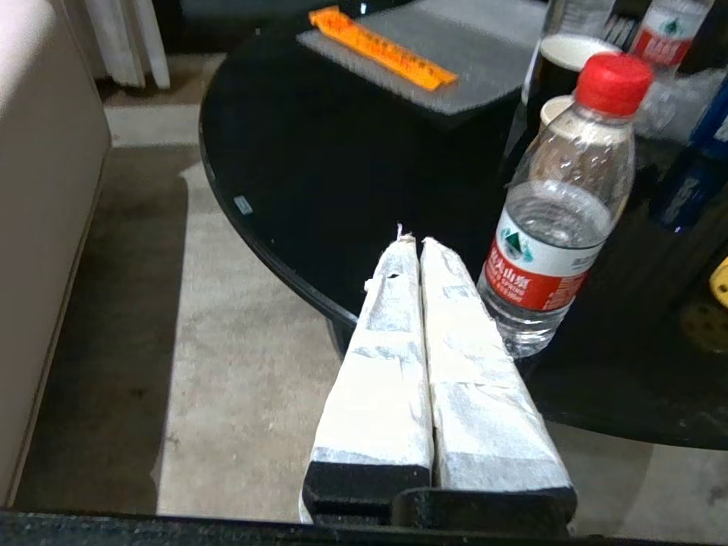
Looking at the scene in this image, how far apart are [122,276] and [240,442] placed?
43.7cm

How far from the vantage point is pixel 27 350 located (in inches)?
23.56

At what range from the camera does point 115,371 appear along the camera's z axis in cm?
82.6

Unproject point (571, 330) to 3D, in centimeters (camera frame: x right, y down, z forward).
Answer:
(16.6, 4.6, 39.1)

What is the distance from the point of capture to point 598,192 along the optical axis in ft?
0.842

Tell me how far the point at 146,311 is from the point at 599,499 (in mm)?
824

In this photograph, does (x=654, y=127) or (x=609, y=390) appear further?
(x=654, y=127)

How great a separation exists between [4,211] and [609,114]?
2.072 ft

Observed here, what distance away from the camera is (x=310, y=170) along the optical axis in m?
0.521

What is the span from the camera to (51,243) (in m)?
0.682

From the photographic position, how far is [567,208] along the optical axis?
26.3cm

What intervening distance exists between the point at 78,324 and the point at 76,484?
0.296 m

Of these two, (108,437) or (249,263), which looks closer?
(108,437)

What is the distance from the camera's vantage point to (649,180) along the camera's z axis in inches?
21.42

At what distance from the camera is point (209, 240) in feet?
3.445

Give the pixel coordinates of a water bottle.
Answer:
(563,205)

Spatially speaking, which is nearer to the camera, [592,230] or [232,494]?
[592,230]

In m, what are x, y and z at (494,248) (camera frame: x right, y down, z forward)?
(0.085, -0.016, 0.320)
